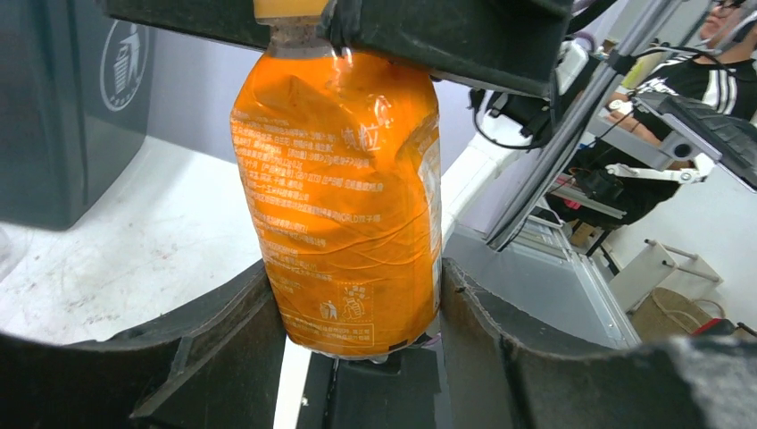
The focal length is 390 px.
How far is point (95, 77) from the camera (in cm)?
41.2
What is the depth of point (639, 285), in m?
2.09
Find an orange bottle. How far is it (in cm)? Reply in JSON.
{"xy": [335, 115], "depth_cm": 7.9}
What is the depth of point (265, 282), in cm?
11.2
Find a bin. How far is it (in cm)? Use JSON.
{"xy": [74, 54], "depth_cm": 36.8}
